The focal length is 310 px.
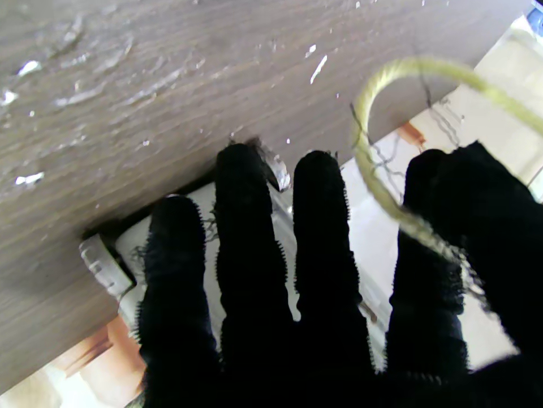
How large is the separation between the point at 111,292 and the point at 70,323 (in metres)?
0.193

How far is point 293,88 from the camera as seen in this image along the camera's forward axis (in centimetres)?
30.4

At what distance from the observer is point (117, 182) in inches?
9.73

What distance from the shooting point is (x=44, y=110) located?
0.165m

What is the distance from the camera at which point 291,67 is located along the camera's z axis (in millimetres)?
274

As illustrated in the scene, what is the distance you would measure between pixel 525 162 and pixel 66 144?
0.816 m

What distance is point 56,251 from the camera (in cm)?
26.5

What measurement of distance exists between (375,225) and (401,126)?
10.02 inches

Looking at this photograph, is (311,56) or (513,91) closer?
(311,56)

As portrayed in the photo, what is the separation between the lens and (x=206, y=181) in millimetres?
334

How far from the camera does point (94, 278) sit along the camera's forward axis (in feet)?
1.138

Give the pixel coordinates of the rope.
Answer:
(397,215)

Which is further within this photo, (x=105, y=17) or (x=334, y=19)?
(x=334, y=19)

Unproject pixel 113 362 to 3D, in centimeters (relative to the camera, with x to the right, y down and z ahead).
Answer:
(-22.4, 22.7, 46.1)

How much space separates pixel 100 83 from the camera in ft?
0.566

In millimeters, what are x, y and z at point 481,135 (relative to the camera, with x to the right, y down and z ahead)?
(478, -157, 658)

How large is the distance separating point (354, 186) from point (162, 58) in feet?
1.565

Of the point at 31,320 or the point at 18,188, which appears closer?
the point at 18,188
